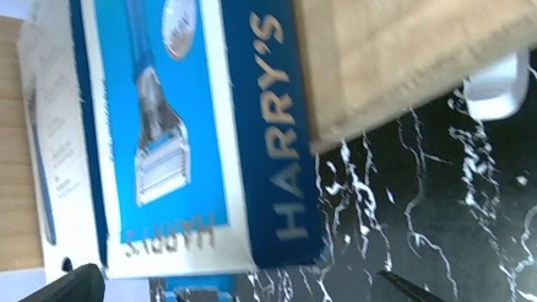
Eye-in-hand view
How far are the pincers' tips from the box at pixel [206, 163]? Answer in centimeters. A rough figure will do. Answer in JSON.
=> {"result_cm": 4}
